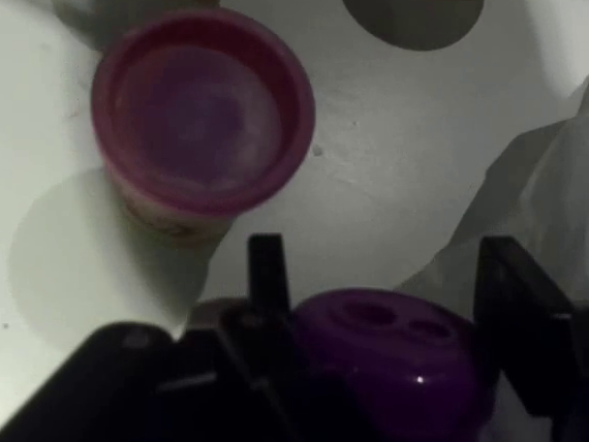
Want the purple container located at <199, 85> farther from the image centre? Push it from which side, left or right?
Answer:
right
Should someone behind the camera, looking the same way, grab the purple container located at <199, 85> with their right or left hand if they want to reach across their body?
Answer:
right
